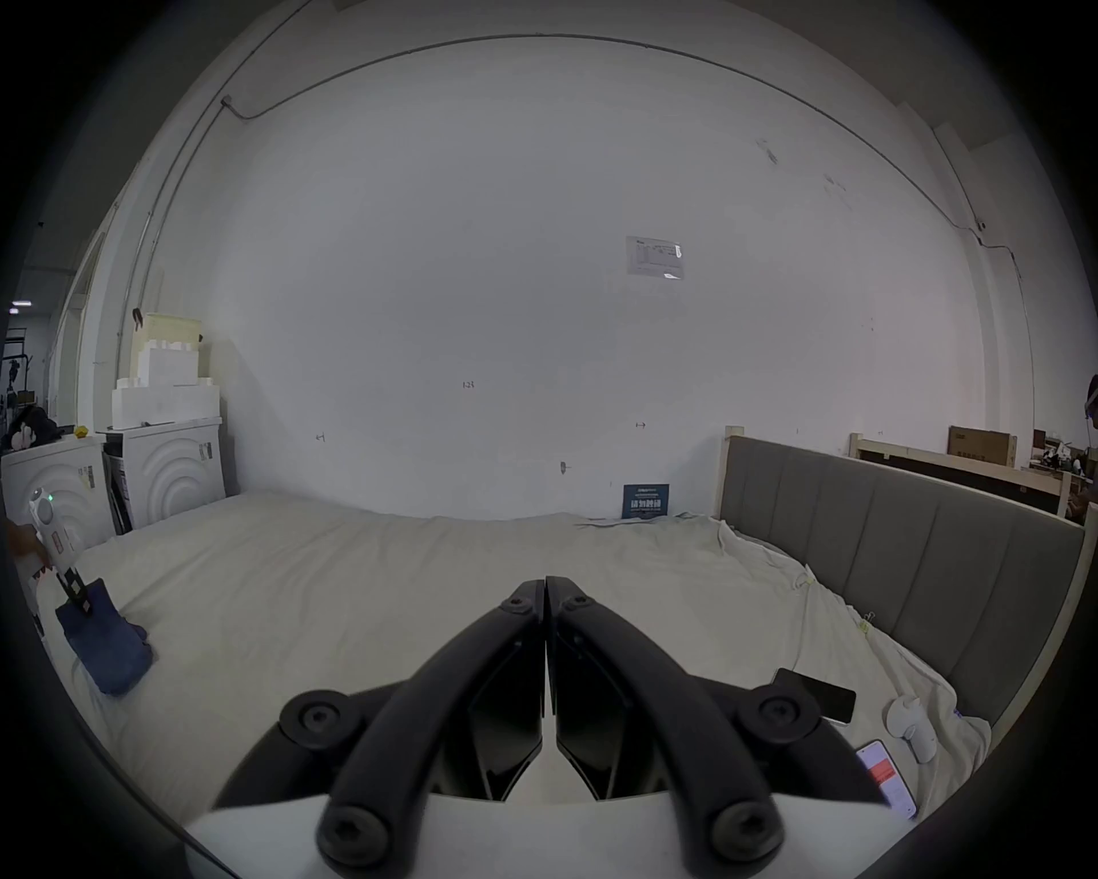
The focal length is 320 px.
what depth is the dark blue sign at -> 1149 mm
